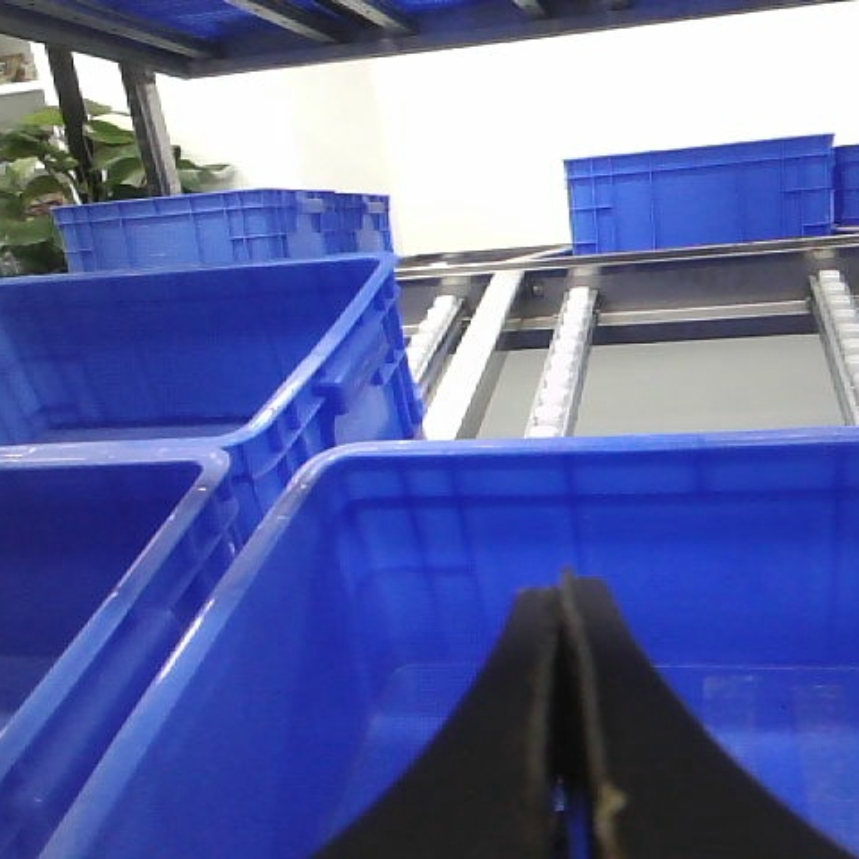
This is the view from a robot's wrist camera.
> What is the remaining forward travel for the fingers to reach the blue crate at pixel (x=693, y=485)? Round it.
About 32 cm
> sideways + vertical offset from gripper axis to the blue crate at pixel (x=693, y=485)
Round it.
Right by 7 cm, down by 13 cm
